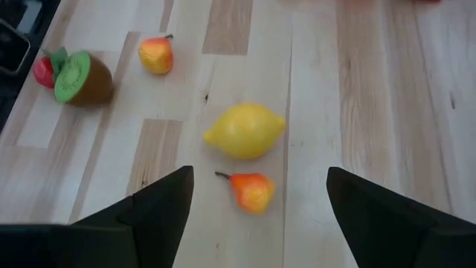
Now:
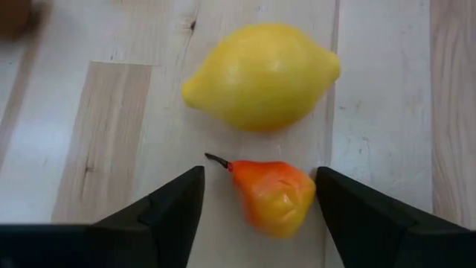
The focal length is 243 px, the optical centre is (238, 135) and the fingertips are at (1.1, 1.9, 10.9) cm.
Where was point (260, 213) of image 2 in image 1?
[245, 199]
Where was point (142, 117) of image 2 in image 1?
[176, 151]
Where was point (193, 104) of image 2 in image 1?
[209, 144]
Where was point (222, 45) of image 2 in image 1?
[226, 114]
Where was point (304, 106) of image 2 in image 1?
[266, 145]
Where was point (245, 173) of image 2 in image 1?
[238, 180]
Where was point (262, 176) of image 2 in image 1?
[246, 180]
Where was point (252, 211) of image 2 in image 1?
[241, 199]
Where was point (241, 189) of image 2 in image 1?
[235, 188]
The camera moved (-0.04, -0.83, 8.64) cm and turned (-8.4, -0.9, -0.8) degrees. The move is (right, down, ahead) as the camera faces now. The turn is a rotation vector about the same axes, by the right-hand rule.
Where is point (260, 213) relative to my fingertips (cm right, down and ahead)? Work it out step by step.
In image 1: (245, 199)
Lens distortion: small
Without the rotation = (245, 199) rotated by (8.4, 0.9, 0.8) degrees = (248, 162)
Disparity in y = 162 - 213 = -51 px
Pixels from centre = 162 - 135 = 27 px
Depth = (focal length · move down - pixels from centre · move ahead) / disparity = (243 · (-0.83) - 27 · 8.64) / (-51) = (-201.69 - 233.28) / (-51) = -434.97 / (-51) = 8.5 cm
Right of the camera = (x - centre x) · depth / focal length = (260 - 238) · 8.5 / 243 = 0.8 cm
Down from the camera = (y - centre y) · depth / focal length = (213 - 135) · 8.5 / 243 = 2.7 cm
Offset = (right, down, depth) - fingertips = (0.8, 2.7, 8.5) - (1.1, 1.9, 10.9) = (-0.3, 0.8, -2.4) cm
Would closing now pinch that exact spot? maybe
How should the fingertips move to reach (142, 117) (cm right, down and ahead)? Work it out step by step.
In image 1: (176, 151)
Lens distortion: small
Without the rotation = (176, 151) rotated by (8.4, 0.9, 0.8) degrees = (180, 114)
Disparity in x = 180 - 142 = 38 px
Pixels from centre = 180 - 238 = -58 px
Depth = (focal length · move right - pixels from centre · move ahead) / disparity = (243 · (-0.04) - (-58) · 8.64) / 38 = (-9.72 - (-501.12)) / 38 = 491.4 / 38 = 12.9 cm
Right of the camera = (x - centre x) · depth / focal length = (142 - 238) · 12.9 / 243 = -5.1 cm
Down from the camera = (y - centre y) · depth / focal length = (117 - 135) · 12.9 / 243 = -1.0 cm
Offset = (right, down, depth) - fingertips = (-5.1, -1.0, 12.9) - (1.1, 1.9, 10.9) = (-6.2, -2.9, 2.0) cm
Would closing now pinch that exact spot? no
